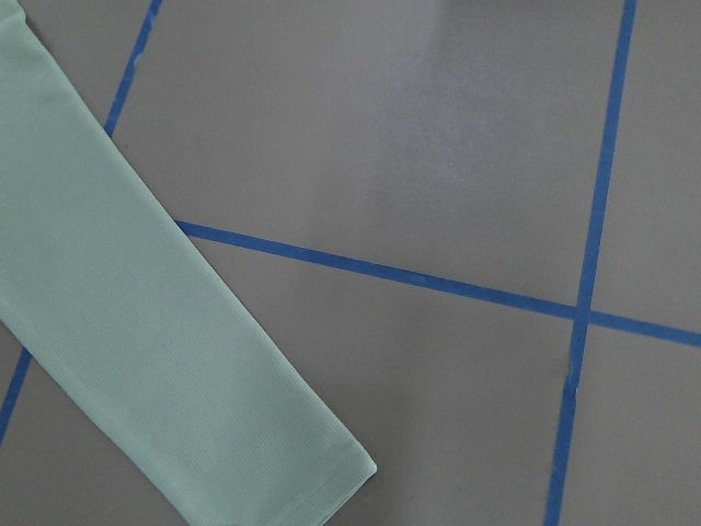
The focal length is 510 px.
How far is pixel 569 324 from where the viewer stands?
0.371 metres

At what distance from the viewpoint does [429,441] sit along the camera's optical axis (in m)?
0.361

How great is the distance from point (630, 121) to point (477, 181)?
13.1cm

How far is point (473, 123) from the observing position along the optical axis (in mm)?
408

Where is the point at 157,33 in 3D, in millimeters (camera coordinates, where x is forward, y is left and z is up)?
(446, 172, 201)

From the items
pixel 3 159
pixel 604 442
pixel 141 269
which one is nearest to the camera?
pixel 604 442

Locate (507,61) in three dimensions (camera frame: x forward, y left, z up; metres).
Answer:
(0.418, -0.128, 0.164)

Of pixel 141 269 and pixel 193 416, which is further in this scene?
pixel 141 269

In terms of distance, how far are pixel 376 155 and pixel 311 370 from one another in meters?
0.177

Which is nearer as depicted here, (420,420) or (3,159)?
(420,420)

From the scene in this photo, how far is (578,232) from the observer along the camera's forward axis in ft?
1.261

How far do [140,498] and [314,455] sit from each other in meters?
0.130

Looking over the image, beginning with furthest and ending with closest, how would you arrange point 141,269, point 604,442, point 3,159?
1. point 3,159
2. point 141,269
3. point 604,442

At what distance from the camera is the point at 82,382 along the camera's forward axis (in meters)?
0.386

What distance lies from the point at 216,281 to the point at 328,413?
13.3 cm

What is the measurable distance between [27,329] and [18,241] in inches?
2.91

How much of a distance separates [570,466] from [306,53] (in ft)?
1.250

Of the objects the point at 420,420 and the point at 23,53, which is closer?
the point at 420,420

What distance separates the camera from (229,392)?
377mm

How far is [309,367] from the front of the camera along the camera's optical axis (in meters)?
0.378

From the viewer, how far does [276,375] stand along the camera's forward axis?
37.8cm

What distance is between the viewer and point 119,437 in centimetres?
37.6

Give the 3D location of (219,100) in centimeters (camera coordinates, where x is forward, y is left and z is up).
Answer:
(42.8, 11.2, 13.6)
